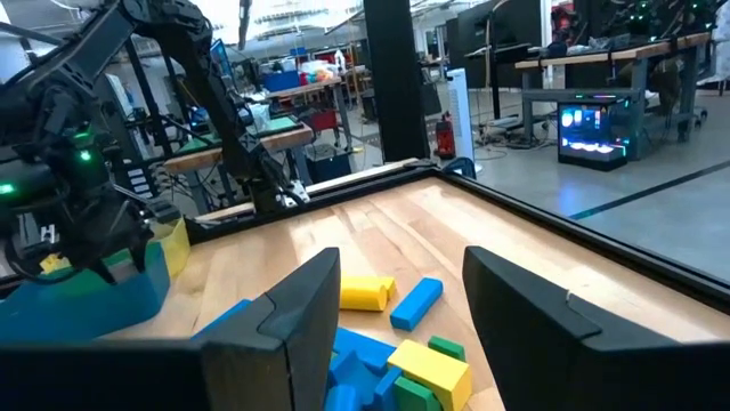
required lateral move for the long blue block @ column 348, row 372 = Left.
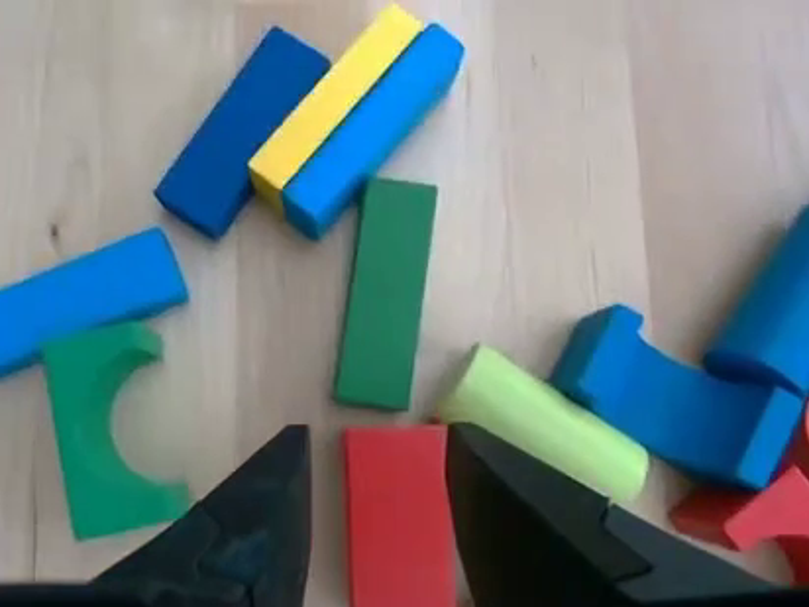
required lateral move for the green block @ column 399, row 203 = Right.
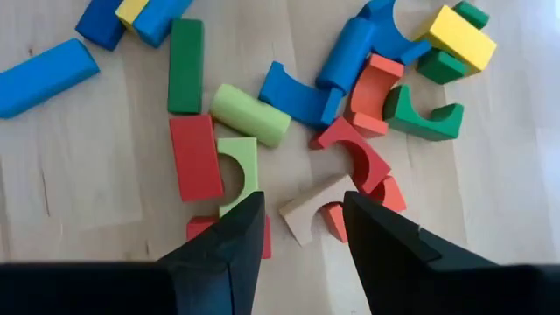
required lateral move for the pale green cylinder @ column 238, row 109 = Left.
